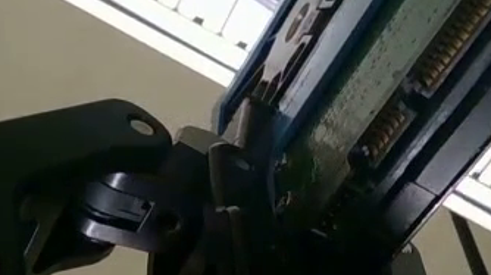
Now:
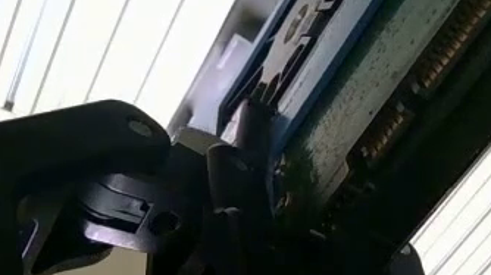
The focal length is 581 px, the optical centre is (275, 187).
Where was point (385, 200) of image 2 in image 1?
moved
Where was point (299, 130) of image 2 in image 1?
moved
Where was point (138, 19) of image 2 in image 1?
out of view
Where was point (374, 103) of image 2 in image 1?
moved
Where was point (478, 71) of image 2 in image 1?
moved
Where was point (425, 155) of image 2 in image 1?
moved
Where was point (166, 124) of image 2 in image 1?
out of view
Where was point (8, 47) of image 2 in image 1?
out of view
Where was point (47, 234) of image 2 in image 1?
on the gripper
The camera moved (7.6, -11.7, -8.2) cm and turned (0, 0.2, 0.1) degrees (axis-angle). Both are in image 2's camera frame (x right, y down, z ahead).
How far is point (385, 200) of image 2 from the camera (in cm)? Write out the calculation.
Match in image 1: it moved, so can't triangulate
Depth: about 10.6 cm
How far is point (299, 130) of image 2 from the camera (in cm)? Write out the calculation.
Match in image 1: it moved, so can't triangulate
Depth: about 12.7 cm
